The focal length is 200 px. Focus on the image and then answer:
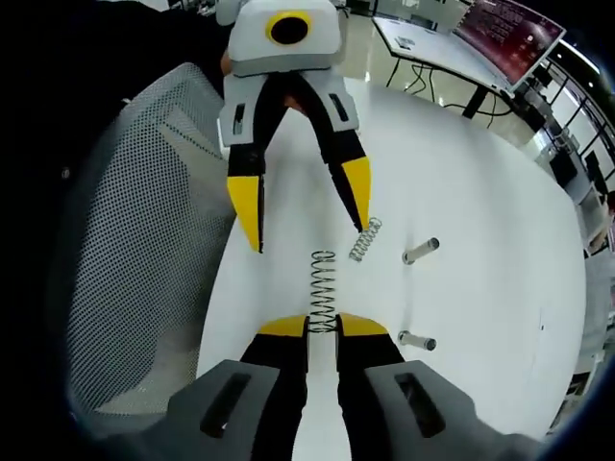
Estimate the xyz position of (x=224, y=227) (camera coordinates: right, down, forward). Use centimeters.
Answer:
(-13.1, 0.1, 27.2)

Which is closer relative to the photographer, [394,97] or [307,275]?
[307,275]

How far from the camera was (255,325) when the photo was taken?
18.8 cm

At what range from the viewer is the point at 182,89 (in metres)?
0.143

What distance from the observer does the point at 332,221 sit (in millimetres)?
236

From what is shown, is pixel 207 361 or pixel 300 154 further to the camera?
pixel 300 154

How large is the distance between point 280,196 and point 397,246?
154 mm

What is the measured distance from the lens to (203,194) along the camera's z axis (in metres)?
0.229

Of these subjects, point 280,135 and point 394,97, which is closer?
point 280,135

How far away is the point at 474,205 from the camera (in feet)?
0.836

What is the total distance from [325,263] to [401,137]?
9.71 inches

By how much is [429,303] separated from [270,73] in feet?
0.886

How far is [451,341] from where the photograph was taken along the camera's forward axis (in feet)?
0.585

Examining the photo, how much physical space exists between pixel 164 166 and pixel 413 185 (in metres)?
0.314

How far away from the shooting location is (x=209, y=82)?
164mm

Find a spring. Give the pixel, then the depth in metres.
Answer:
(324, 286), 0.206 metres

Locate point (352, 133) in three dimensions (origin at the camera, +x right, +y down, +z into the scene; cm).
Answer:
(2.5, -6.4, 12.7)

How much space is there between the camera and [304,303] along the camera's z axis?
0.651 feet
